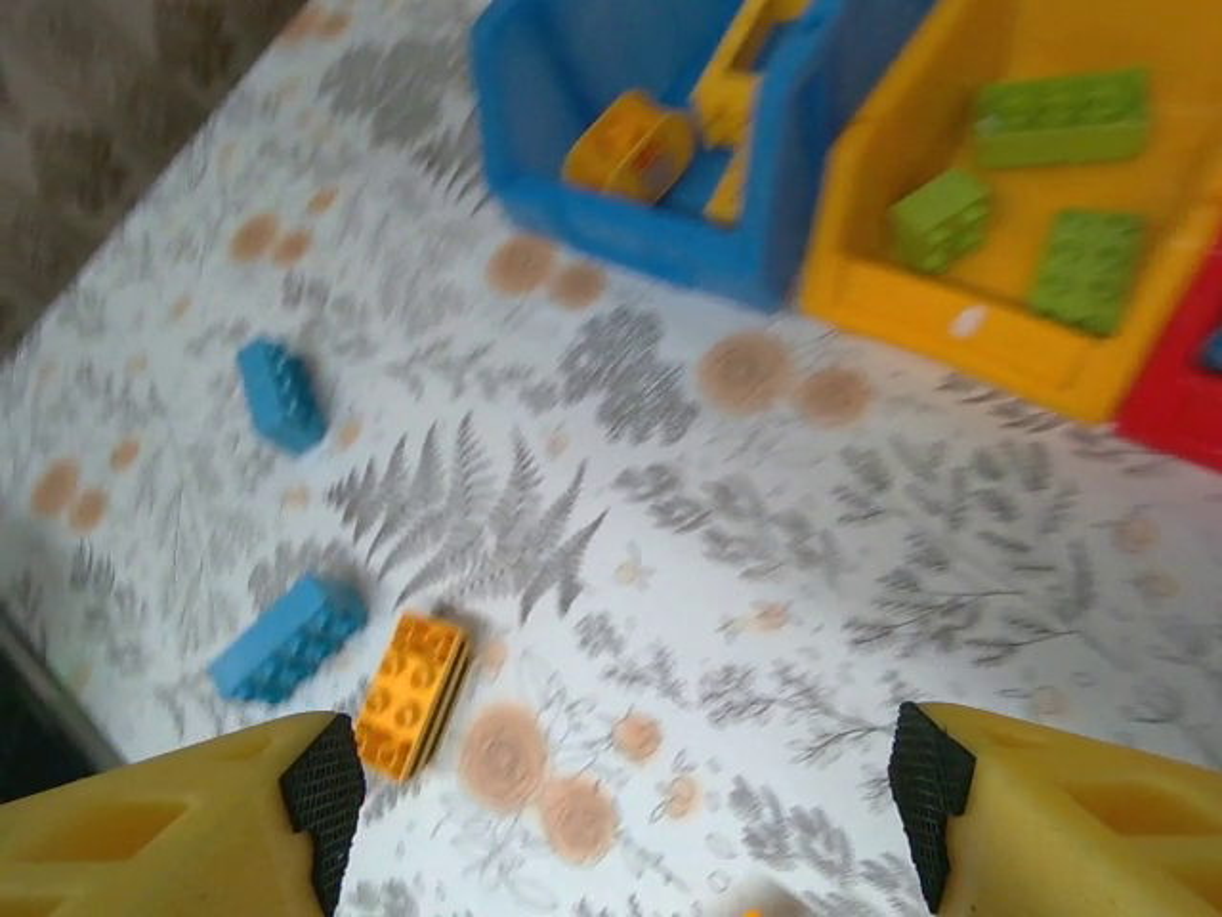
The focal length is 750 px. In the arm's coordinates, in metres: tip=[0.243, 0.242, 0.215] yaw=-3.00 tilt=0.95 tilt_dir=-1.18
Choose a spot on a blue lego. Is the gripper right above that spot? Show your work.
Blue lego: at (316, 616)
Spot straight below the gripper: (808, 798)
Offset right in the picture ~ -0.198 m
Offset up in the picture ~ 0.079 m
Picture right, in the arm's axes = (cos(yaw), sin(yaw)) = (cos(-3.00), sin(-3.00)) = (-0.990, -0.141)
Picture up, in the arm's axes = (-sin(yaw), cos(yaw)) = (0.141, -0.990)
Move = offset right * picture right + offset up * picture up = -0.198 * (-0.990, -0.141) + 0.079 * (0.141, -0.990) = (0.207, -0.050) m
Target = tip + move = (0.243, 0.242) + (0.207, -0.050) = (0.450, 0.192) m
Length of the move = sqrt(0.207**2 + (-0.050)**2) = 0.213 m
Lined up (within 0.02 m)? 0.213 >= 0.02, so no
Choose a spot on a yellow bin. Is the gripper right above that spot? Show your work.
Yellow bin: at (965, 316)
Spot straight below the gripper: (808, 798)
Offset right in the picture ~ 0.083 m
Offset up in the picture ~ 0.155 m
Picture right, in the arm's axes = (cos(yaw), sin(yaw)) = (cos(-3.00), sin(-3.00)) = (-0.990, -0.141)
Picture up, in the arm's axes = (-sin(yaw), cos(yaw)) = (0.141, -0.990)
Move = offset right * picture right + offset up * picture up = 0.083 * (-0.990, -0.141) + 0.155 * (0.141, -0.990) = (-0.060, -0.165) m
Target = tip + move = (0.243, 0.242) + (-0.060, -0.165) = (0.183, 0.077) m
Length of the move = sqrt((-0.060)**2 + (-0.165)**2) = 0.176 m
Lined up (within 0.02 m)? 0.176 >= 0.02, so no
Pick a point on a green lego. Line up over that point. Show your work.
Green lego: at (1089, 115)
Spot straight below the gripper: (808, 798)
Offset right in the picture ~ 0.154 m
Offset up in the picture ~ 0.253 m
Picture right, in the arm's axes = (cos(yaw), sin(yaw)) = (cos(-3.00), sin(-3.00)) = (-0.990, -0.141)
Picture up, in the arm's axes = (-sin(yaw), cos(yaw)) = (0.141, -0.990)
Move = offset right * picture right + offset up * picture up = 0.154 * (-0.990, -0.141) + 0.253 * (0.141, -0.990) = (-0.117, -0.272) m
Target = tip + move = (0.243, 0.242) + (-0.117, -0.272) = (0.126, -0.030) m
Length of the move = sqrt((-0.117)**2 + (-0.272)**2) = 0.296 m
Already lined up (within 0.02 m)? 0.296 >= 0.02, so no
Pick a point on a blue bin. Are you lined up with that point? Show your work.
Blue bin: at (554, 58)
Spot straight below the gripper: (808, 798)
Offset right in the picture ~ -0.063 m
Offset up in the picture ~ 0.311 m
Picture right, in the arm's axes = (cos(yaw), sin(yaw)) = (cos(-3.00), sin(-3.00)) = (-0.990, -0.141)
Picture up, in the arm's axes = (-sin(yaw), cos(yaw)) = (0.141, -0.990)
Move = offset right * picture right + offset up * picture up = -0.063 * (-0.990, -0.141) + 0.311 * (0.141, -0.990) = (0.106, -0.299) m
Target = tip + move = (0.243, 0.242) + (0.106, -0.299) = (0.349, -0.057) m
Length of the move = sqrt(0.106**2 + (-0.299)**2) = 0.317 m
Lined up (within 0.02 m)? 0.317 >= 0.02, so no
